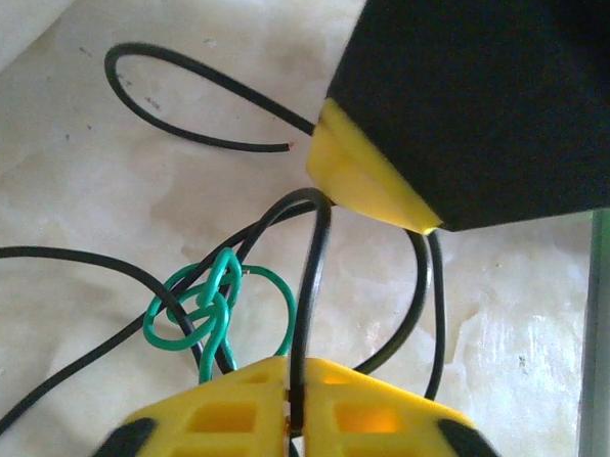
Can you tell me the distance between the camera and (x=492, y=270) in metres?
0.182

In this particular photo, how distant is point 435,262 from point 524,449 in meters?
0.081

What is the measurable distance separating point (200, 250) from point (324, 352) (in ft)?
0.192

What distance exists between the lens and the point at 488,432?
0.157 m

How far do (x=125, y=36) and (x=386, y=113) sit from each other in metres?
0.139

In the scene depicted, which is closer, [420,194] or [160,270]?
[420,194]

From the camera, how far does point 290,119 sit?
171 millimetres

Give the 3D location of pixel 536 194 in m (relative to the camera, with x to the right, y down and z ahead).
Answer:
(0.036, -0.005, 0.062)

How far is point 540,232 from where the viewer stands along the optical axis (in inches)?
7.78

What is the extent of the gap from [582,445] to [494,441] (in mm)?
44

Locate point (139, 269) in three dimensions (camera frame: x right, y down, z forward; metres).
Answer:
(-0.054, 0.013, 0.129)

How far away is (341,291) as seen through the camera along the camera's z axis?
6.14 inches

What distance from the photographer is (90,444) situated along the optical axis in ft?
0.383

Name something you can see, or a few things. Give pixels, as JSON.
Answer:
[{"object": "black cable", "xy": [315, 254]}]

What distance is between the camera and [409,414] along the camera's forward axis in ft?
0.217

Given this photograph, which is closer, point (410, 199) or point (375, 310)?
point (410, 199)

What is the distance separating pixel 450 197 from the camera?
0.074 meters
